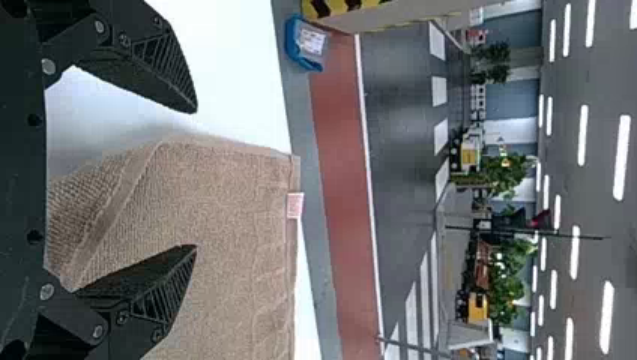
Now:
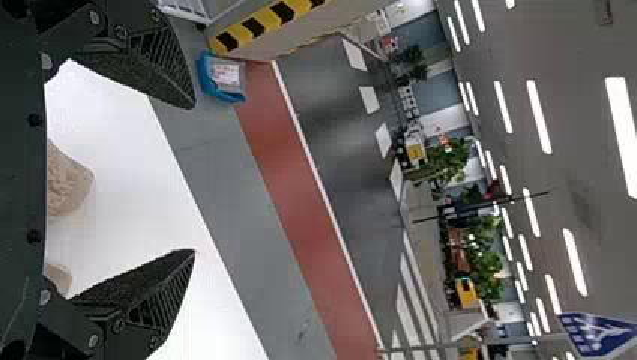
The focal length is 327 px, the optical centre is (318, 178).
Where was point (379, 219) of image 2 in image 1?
[413, 215]
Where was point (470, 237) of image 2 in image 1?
[498, 256]
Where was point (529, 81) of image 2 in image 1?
[624, 117]
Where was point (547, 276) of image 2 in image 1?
[569, 320]
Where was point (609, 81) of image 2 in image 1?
out of view
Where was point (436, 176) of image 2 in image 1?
[483, 186]
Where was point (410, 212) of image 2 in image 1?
[446, 216]
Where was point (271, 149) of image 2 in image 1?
[332, 123]
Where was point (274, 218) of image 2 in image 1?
[318, 191]
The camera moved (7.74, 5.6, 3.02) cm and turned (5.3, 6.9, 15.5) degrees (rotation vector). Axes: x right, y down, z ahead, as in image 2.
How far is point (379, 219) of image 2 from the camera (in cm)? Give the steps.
In image 1: (413, 215)
Lens distortion: small
Without the rotation = (413, 215) rotated by (-5.3, -6.9, -15.5) degrees = (383, 223)
Shift in x = 383 - 379 = 4 px, too small to triangulate
Depth by eye ~ 469.5 cm
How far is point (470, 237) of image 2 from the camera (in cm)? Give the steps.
In image 1: (498, 256)
Lens distortion: small
Without the rotation = (498, 256) rotated by (-5.3, -6.9, -15.5) degrees = (470, 238)
Shift in y = 238 - 237 = 1 px, too small to triangulate
Depth by eye ~ 1266.5 cm
